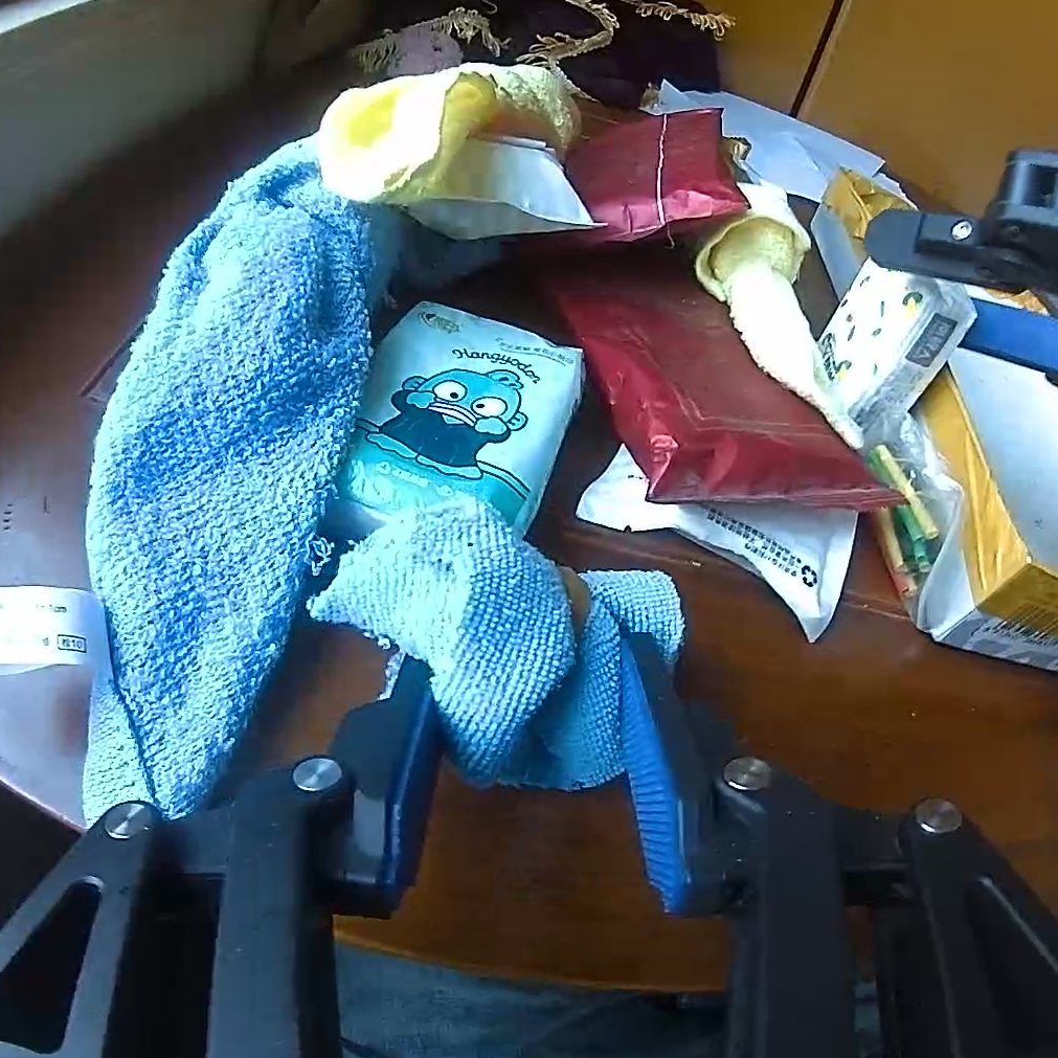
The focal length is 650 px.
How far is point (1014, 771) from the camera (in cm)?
14.1
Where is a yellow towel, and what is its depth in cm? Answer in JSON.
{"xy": [391, 136], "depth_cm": 13.7}
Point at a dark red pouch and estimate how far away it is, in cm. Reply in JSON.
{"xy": [711, 429], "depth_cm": 15.1}
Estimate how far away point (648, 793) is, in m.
0.084
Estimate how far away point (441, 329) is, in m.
0.173
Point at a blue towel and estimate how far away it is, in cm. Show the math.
Location: (449, 585)
Edge pixels: (448, 745), (525, 543)
Span in the image = √((525 − 448)² + (745 − 543)²) = 216 px
Physical span ≈ 3.7 cm
Distance = focal length × physical span ÷ span in the image = 650 × 3.7 ÷ 216 = 11.1 cm
